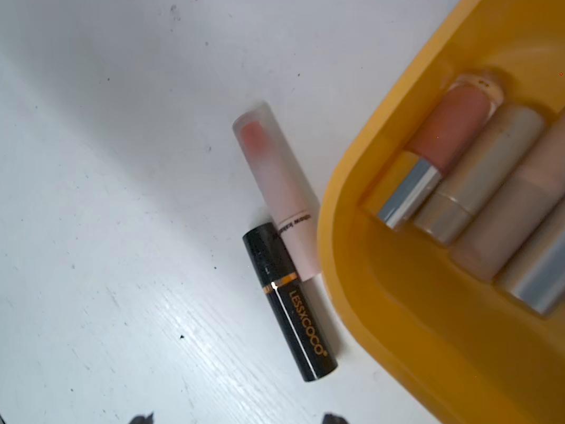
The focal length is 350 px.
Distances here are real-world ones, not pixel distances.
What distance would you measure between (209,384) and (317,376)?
68 mm

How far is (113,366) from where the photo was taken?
215mm

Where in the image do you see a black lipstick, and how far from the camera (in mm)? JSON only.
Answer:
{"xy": [288, 300], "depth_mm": 184}

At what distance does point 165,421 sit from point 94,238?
0.120m

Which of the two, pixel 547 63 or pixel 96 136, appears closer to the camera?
pixel 547 63

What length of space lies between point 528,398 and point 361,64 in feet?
0.561

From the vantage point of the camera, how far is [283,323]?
0.184 m

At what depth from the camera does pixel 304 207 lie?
0.193 metres

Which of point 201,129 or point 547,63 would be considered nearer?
point 547,63

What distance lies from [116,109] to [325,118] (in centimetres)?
14.0

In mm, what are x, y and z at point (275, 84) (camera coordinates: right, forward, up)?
(-6, 214, 69)

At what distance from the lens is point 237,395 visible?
200mm

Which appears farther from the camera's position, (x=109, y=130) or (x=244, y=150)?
(x=109, y=130)

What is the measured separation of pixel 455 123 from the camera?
175 mm

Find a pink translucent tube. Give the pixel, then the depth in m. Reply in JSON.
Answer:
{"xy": [278, 188], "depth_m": 0.193}

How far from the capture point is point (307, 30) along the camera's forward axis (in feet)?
0.700

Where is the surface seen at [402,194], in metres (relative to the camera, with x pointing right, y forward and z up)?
(0.054, 0.175, 0.007)

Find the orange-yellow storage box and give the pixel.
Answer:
(351,260)

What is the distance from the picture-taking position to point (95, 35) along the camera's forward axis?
24.1 cm

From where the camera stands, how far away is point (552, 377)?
6.90 inches
